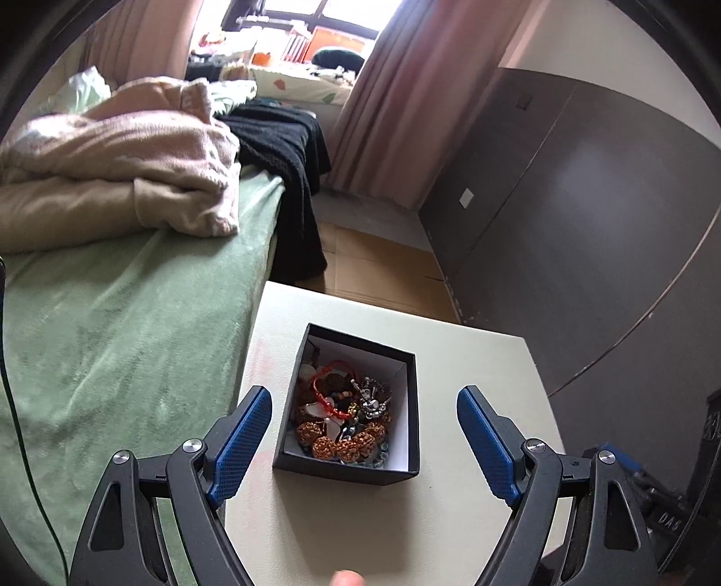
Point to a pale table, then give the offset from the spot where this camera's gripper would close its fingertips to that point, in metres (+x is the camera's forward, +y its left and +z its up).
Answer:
[473,374], offset (0.213, -0.148, -0.047)

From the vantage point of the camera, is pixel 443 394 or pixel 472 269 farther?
pixel 472 269

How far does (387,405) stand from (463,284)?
1.040m

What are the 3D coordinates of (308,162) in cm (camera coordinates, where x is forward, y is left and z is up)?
(91.8, 20.6, 56.7)

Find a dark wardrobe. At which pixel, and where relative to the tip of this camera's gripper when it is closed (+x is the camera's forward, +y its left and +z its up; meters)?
(586, 217), offset (0.464, -0.672, 0.325)

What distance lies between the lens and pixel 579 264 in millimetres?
620

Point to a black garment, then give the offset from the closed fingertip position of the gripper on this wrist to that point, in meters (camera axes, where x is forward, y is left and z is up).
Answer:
(284, 144), offset (0.429, 0.188, 0.440)

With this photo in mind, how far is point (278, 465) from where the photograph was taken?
0.181 m

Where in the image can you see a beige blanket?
(113,171)

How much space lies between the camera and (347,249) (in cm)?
119.5

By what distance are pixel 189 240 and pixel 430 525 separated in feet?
1.419

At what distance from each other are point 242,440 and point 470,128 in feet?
5.537

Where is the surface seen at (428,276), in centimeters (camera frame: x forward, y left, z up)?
(128.3, -31.0, 17.8)

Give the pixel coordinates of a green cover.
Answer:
(117, 343)

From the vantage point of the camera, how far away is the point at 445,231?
1371 mm

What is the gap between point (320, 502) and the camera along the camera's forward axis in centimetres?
18.4

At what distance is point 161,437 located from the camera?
0.166 m

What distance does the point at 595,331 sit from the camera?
54.4cm

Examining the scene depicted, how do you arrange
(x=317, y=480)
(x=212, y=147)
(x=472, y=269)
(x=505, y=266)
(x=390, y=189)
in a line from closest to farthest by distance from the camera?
(x=317, y=480) → (x=212, y=147) → (x=505, y=266) → (x=472, y=269) → (x=390, y=189)

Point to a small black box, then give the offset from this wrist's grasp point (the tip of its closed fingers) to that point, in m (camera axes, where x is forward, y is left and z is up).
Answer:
[412,473], offset (0.042, -0.036, -0.080)

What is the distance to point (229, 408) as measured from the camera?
0.221 meters

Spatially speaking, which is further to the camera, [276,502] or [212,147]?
[212,147]

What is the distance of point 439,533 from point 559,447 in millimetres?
245
